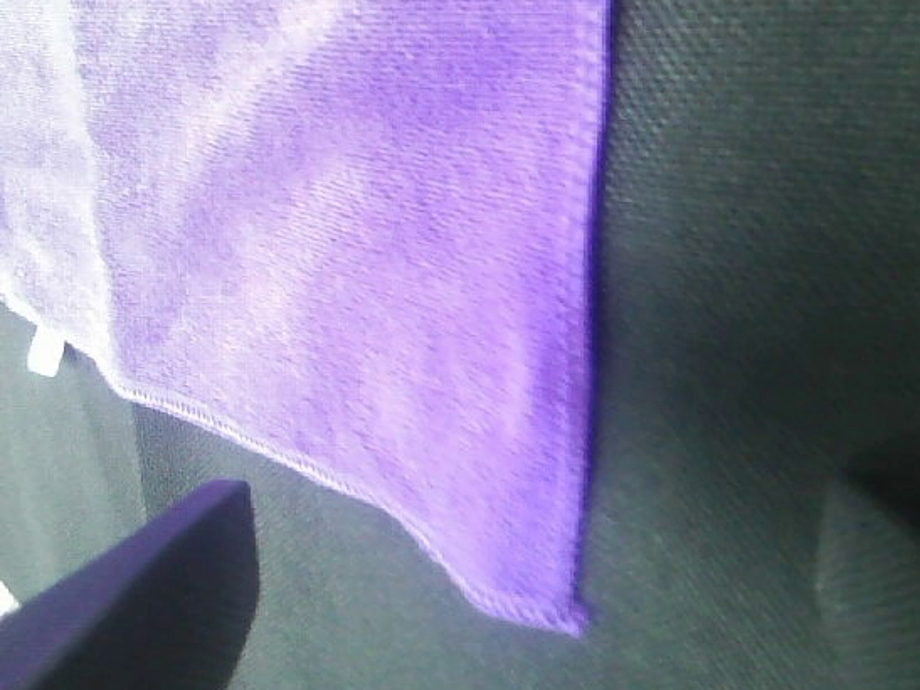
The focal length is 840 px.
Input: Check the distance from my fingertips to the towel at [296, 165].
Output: 0.090 metres.
